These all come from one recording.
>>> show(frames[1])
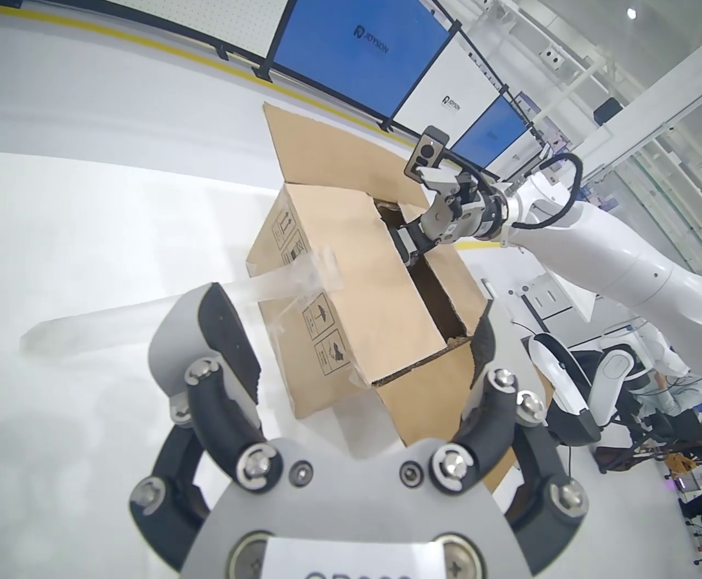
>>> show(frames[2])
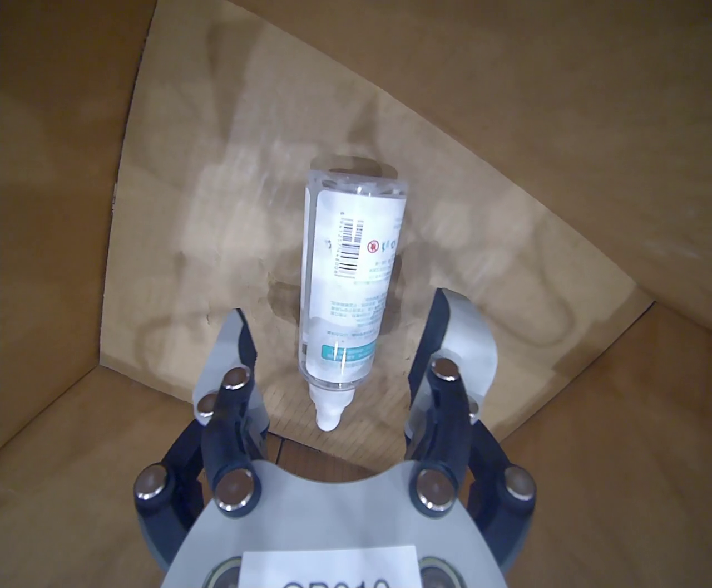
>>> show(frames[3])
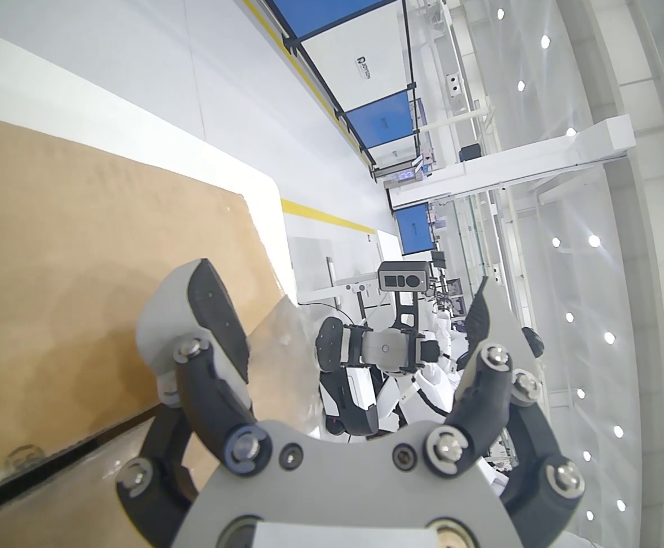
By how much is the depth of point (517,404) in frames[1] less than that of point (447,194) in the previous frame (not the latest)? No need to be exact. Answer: 52 mm
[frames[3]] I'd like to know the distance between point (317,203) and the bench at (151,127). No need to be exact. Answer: around 2233 mm
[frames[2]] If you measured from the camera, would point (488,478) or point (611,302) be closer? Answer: point (488,478)
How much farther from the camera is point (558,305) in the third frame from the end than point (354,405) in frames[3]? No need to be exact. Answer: 857 mm
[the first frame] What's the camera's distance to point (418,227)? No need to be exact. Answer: around 352 mm
